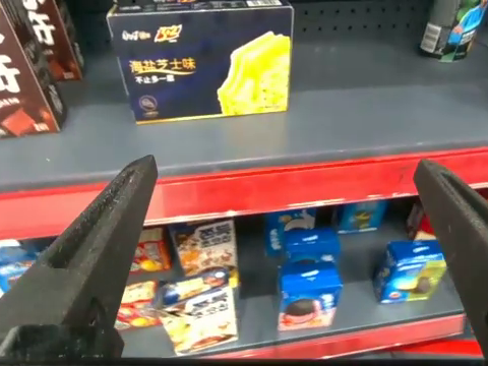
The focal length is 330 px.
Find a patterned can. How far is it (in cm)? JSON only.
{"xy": [443, 34], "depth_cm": 45.0}
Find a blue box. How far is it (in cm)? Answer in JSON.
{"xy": [412, 269], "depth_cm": 58.4}
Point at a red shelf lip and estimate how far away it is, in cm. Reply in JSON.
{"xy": [25, 214], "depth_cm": 25.7}
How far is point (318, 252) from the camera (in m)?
0.585
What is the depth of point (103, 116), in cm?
33.2
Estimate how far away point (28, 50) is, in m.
0.266
